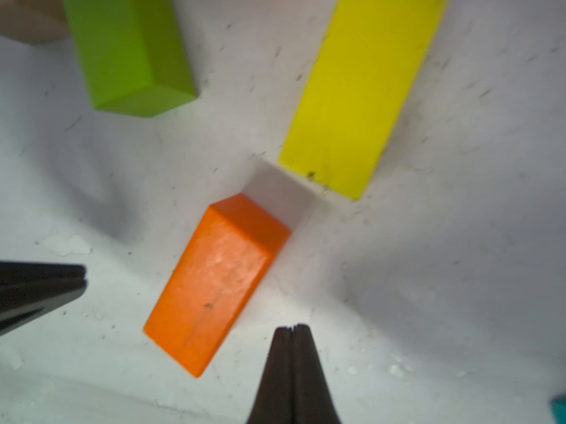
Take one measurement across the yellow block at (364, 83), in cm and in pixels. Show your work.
Actual size ≈ 3.0 cm
Edge pixels: (314, 65), (405, 99)
Size in pixels = √((405 - 314)² + (99 - 65)²) = 97 px
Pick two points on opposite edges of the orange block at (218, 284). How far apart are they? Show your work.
Actual size ≈ 2.9 cm
Edge pixels: (179, 260), (246, 302)
Size in pixels = √((246 - 179)² + (302 - 260)²) = 79 px
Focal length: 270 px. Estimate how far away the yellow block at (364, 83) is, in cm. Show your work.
Depth = focal length · actual size / size in pixels = 270 · 3.0 / 97 = 8.4 cm
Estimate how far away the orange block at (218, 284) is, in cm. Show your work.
Depth = focal length · actual size / size in pixels = 270 · 2.9 / 79 = 9.9 cm
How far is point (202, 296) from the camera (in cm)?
10.1
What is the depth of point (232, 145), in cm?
12.2
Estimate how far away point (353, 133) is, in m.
0.087
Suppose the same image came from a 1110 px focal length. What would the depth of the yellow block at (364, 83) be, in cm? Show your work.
Depth = focal length · actual size / size in pixels = 1110 · 3.0 / 97 = 34.3 cm
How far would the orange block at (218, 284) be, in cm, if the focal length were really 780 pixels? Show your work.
Depth = focal length · actual size / size in pixels = 780 · 2.9 / 79 = 28.6 cm
